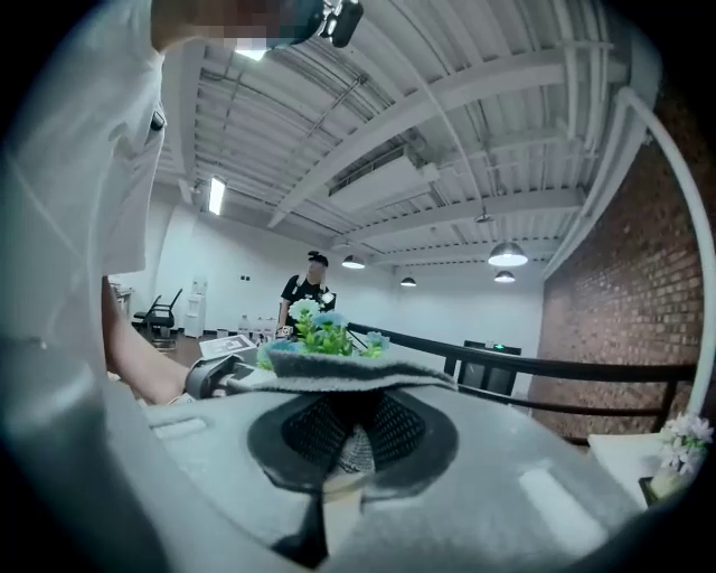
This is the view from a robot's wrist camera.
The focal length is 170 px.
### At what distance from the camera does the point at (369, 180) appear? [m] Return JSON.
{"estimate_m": 1.911}

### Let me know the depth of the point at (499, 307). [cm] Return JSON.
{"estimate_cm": 440.6}

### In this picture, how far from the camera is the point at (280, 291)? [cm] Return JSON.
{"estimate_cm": 406.2}

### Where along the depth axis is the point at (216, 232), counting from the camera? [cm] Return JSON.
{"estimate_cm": 299.3}

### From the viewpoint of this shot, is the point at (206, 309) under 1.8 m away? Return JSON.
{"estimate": false}

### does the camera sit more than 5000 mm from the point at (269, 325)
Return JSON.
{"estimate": false}

